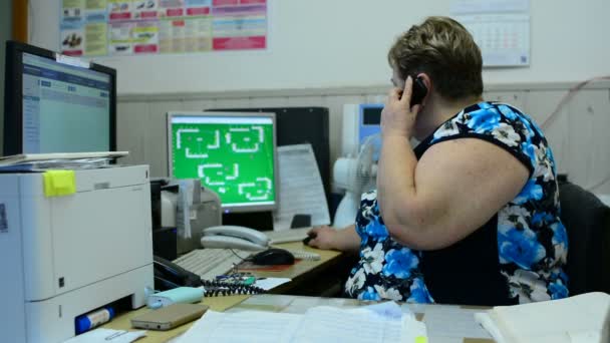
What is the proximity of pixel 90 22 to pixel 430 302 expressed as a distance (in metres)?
2.15

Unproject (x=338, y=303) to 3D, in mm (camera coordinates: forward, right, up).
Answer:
(1177, 61, -241)

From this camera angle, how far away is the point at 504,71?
2.41 meters

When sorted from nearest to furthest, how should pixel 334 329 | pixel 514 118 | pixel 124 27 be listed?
pixel 334 329 → pixel 514 118 → pixel 124 27

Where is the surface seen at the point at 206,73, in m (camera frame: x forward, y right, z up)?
(2.73, -0.42, 0.41)

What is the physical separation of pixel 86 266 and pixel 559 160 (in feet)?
6.16

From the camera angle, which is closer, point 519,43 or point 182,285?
point 182,285

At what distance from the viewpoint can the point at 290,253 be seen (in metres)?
1.75

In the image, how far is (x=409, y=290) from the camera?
1.37 meters

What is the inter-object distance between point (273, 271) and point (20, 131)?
0.67 m

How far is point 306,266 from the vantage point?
170cm

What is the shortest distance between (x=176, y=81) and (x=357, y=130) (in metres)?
0.86

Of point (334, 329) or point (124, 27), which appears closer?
point (334, 329)

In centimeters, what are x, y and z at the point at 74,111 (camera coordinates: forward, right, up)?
(162, -58, 15)

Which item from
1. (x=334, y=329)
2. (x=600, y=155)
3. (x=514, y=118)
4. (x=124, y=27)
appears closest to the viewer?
(x=334, y=329)

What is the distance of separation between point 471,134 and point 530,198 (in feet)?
0.61

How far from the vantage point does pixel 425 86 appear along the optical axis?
1.45m

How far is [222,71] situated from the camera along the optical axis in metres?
2.71

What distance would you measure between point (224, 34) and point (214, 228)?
41.4 inches

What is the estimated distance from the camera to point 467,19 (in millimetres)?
2422

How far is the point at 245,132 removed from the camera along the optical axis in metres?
2.35

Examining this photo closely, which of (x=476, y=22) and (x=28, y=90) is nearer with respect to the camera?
(x=28, y=90)

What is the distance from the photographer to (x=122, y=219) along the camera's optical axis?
1132mm
